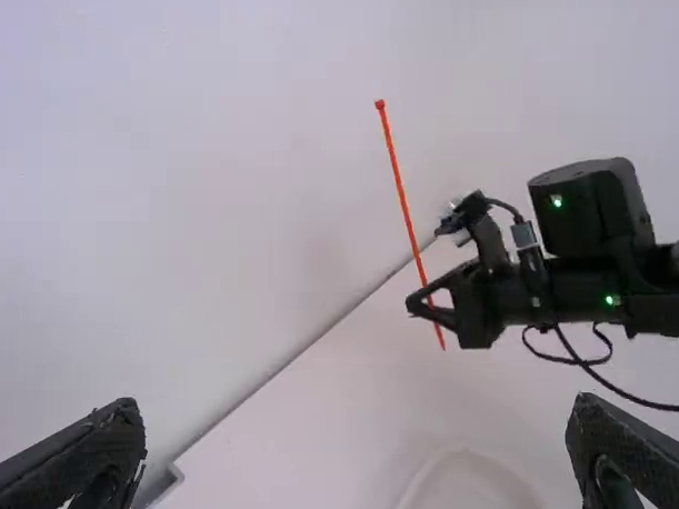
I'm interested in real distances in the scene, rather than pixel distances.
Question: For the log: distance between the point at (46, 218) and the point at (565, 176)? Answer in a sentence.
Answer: Going straight from the point at (46, 218) to the point at (565, 176) covers 42.0 cm.

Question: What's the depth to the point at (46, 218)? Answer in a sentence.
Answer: Seen from the camera, the point at (46, 218) lies at a depth of 37.6 cm.

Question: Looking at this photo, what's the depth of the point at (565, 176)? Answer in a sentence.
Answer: The camera sees the point at (565, 176) at a depth of 30.7 cm.

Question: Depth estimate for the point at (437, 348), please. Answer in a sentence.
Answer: The point at (437, 348) has a depth from the camera of 73.7 cm.

